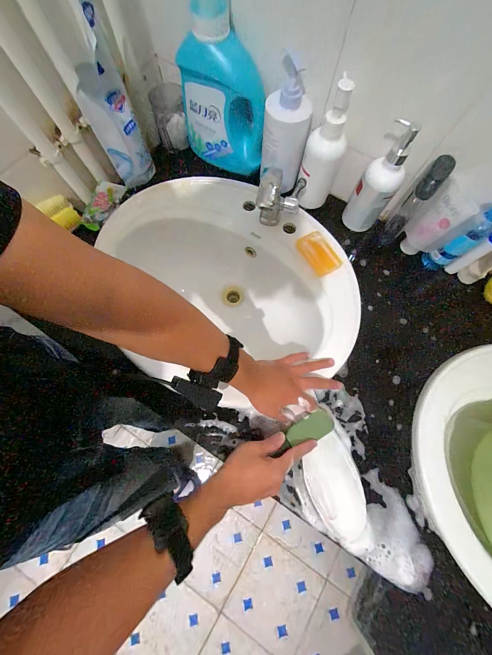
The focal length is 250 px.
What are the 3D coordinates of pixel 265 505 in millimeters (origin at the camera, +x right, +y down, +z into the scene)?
(83, 737, 1085)

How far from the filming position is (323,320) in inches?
20.13

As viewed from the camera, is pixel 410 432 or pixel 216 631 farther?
pixel 216 631

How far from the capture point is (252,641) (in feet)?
3.178

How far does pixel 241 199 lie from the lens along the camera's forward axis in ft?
1.802

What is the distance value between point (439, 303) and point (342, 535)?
44.9 centimetres

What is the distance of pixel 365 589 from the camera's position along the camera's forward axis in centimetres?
98.3

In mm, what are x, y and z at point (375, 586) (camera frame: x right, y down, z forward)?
(483, 958, 969)

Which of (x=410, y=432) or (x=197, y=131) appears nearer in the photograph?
(x=410, y=432)

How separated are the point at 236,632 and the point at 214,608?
0.363 ft

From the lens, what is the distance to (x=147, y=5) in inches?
19.39

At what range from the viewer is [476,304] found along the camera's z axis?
0.504 meters

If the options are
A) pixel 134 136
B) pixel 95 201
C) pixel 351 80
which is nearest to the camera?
pixel 351 80

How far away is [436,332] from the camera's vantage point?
48.7 centimetres

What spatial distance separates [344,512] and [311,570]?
91.1 cm

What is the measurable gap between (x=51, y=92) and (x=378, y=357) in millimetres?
745

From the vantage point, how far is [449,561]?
0.397m

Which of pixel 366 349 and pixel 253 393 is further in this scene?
pixel 366 349

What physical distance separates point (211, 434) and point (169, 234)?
44.6cm

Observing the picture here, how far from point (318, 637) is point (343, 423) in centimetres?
110.9

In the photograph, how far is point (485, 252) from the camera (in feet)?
1.446

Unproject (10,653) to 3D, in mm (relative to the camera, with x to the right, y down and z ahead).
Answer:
(-179, 247, 205)

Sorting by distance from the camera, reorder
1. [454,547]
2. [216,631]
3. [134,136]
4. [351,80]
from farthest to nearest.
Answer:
[216,631] > [134,136] > [454,547] > [351,80]
